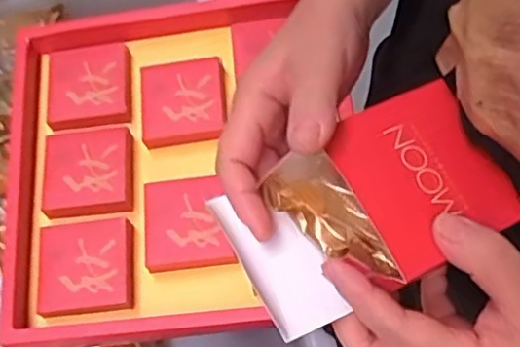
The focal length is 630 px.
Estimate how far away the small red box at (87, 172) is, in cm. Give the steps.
Opposite edges: (85, 129), (85, 215)
Actual size ≈ 8.5 cm
Size in pixels = 215 - 129 = 86 px
Depth = focal length · actual size / size in pixels = 630 · 8.5 / 86 = 62.3 cm
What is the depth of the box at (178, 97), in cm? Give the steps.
Opposite edges: (181, 61), (181, 144)
Actual size ≈ 8.5 cm
Size in pixels = 144 - 61 = 83 px
Depth = focal length · actual size / size in pixels = 630 · 8.5 / 83 = 64.5 cm
